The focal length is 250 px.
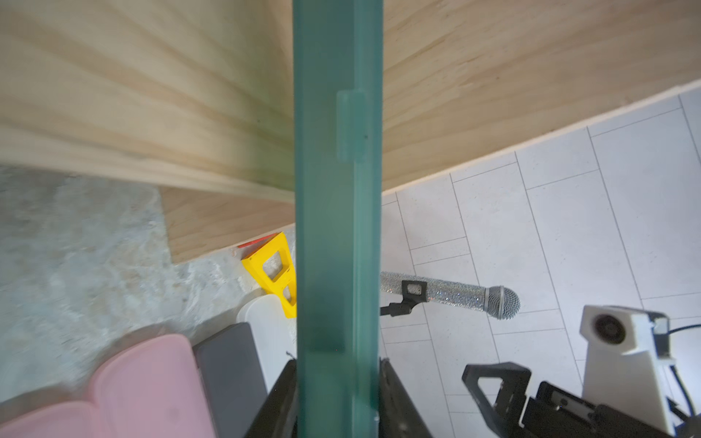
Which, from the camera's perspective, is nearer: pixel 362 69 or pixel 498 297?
pixel 362 69

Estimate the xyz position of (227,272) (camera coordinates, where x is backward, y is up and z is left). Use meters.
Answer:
(-0.316, -0.051, 0.146)

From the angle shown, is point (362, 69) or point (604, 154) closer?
point (362, 69)

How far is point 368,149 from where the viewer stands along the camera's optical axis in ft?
0.207

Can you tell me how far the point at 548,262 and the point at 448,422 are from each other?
421 millimetres

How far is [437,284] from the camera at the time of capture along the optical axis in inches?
17.22

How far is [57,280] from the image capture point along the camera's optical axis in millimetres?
184

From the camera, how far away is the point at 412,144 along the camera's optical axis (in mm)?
151

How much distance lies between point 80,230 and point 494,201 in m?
0.644

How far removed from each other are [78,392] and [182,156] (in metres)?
0.224

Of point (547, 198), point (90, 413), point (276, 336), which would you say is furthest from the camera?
point (547, 198)

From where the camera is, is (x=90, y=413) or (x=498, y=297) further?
(x=498, y=297)

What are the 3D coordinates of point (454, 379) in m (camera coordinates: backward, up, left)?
(-0.586, -0.335, -0.272)

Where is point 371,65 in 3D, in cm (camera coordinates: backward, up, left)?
(-6.5, 4.1, -0.8)

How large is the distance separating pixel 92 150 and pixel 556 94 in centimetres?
17.9

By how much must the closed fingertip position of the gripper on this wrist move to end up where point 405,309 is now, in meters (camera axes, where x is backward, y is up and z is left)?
(-0.375, -0.093, -0.123)

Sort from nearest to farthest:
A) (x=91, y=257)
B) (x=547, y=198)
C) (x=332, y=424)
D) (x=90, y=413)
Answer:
1. (x=332, y=424)
2. (x=90, y=413)
3. (x=91, y=257)
4. (x=547, y=198)

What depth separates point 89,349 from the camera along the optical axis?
0.191 m

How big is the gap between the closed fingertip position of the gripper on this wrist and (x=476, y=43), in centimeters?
16.7

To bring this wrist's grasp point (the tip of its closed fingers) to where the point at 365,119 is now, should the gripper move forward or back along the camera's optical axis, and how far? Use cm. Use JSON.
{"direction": "back", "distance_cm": 3.2}

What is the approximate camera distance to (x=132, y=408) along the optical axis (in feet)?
0.663

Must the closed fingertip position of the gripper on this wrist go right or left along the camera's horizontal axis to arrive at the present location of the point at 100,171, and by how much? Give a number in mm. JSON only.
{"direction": "left", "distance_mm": 55}

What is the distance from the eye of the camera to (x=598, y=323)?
0.727 feet

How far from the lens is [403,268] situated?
0.623 m

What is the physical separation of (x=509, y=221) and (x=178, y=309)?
603 millimetres

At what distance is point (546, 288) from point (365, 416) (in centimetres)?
61.4

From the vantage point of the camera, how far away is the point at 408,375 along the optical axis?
0.631m
